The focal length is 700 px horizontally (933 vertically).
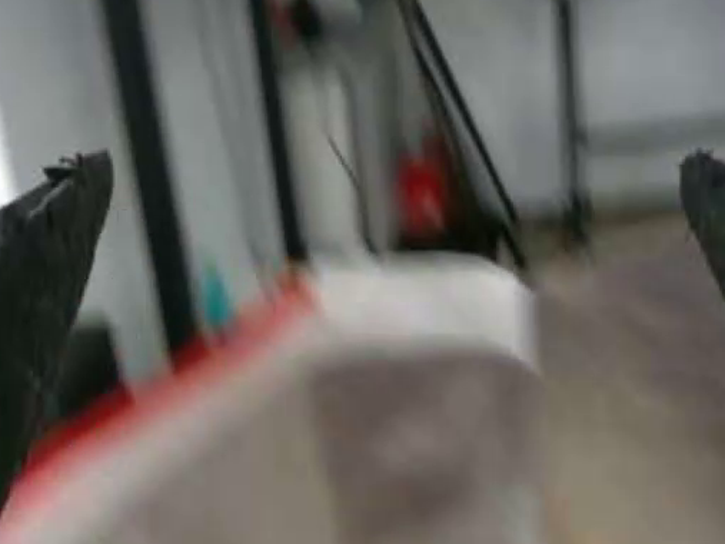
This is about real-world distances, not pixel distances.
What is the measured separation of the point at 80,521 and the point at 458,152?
2.627 metres

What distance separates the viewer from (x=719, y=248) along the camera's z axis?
0.119 m

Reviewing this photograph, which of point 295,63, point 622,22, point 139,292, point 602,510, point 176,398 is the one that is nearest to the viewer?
point 176,398

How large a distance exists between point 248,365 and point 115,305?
0.696 m

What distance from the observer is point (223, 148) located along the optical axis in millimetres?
1216

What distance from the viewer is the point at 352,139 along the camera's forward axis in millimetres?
1833

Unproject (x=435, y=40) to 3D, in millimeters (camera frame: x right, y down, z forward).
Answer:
(280, -665, 2623)

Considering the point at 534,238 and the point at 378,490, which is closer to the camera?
the point at 378,490

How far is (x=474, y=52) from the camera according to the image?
2725 mm

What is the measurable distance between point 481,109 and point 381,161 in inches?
29.95

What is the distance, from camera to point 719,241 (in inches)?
4.69

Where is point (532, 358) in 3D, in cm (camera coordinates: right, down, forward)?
(6.8, 2.6, 28.4)

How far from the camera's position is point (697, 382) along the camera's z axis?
0.942 ft

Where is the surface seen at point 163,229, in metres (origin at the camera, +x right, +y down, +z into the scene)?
(-0.249, -0.040, 0.865)

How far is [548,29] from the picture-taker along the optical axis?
8.677 feet

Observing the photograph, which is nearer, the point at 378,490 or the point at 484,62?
the point at 378,490

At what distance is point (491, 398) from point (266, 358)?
98mm

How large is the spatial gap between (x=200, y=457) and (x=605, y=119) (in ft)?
8.833

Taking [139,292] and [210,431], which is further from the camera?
[139,292]

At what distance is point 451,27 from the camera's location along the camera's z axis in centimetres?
270.4

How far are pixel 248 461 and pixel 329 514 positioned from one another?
0.049 metres

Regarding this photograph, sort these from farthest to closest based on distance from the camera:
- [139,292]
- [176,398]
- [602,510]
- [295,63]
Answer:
[295,63] > [139,292] > [602,510] > [176,398]

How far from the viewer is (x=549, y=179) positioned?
2.829 metres
